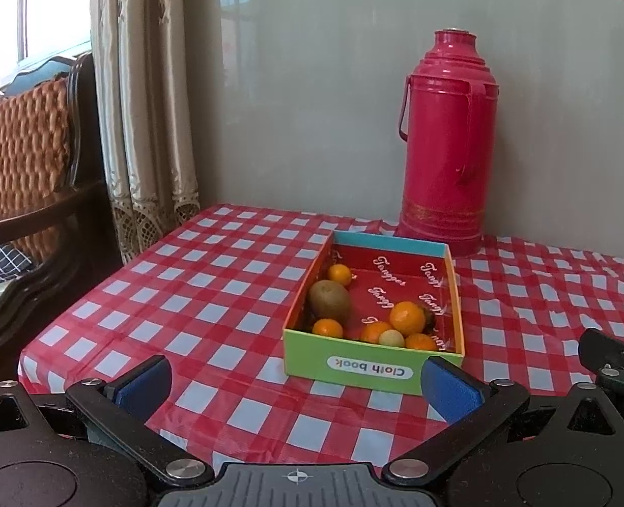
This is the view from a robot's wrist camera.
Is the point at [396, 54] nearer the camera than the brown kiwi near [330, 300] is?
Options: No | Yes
No
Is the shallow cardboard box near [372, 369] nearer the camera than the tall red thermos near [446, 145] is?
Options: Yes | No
Yes
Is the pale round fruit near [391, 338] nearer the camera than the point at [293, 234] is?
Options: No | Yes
Yes
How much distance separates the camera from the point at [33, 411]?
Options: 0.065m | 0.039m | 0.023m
0.065m
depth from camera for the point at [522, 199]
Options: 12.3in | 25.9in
25.9in
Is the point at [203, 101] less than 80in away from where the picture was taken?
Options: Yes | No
Yes
